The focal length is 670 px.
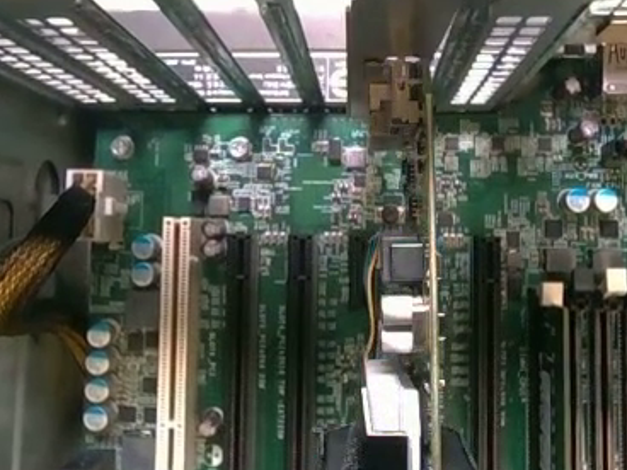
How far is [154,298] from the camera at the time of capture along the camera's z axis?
232 millimetres

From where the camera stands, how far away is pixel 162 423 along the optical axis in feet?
0.730

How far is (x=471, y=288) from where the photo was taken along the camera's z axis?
8.92 inches

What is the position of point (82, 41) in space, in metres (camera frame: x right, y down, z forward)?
(-0.055, -0.046, 0.159)

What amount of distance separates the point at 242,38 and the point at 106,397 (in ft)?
0.446

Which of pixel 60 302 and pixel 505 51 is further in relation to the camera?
pixel 60 302

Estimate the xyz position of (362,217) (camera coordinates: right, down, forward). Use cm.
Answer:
(1.7, -0.6, 23.2)

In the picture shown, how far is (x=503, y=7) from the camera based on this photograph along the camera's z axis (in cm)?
12.9

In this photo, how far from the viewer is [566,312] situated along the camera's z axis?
20.8 centimetres

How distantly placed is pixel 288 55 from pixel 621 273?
12.3cm

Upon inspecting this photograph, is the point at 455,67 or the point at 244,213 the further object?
the point at 244,213

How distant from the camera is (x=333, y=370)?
0.231m

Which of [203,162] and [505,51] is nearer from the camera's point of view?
[505,51]

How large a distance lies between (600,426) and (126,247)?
171 mm

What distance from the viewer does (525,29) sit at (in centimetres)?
14.1

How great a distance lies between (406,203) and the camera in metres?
0.230

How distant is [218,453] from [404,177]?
4.45 inches
